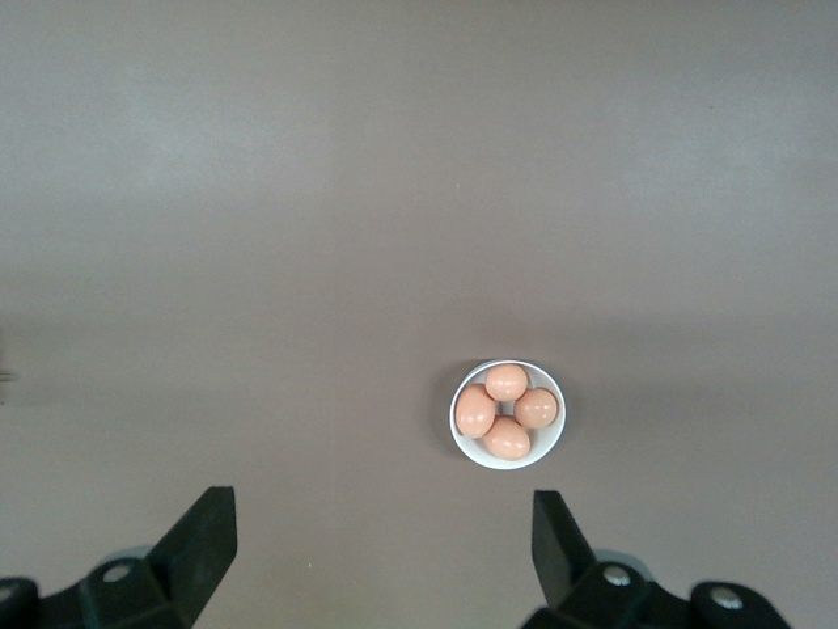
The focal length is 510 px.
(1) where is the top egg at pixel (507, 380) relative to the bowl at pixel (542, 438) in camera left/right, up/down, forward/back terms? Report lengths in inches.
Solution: left: 1.7 inches, then up: 2.6 inches, then back: 1.5 inches
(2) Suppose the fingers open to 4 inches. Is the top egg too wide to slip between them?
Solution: no
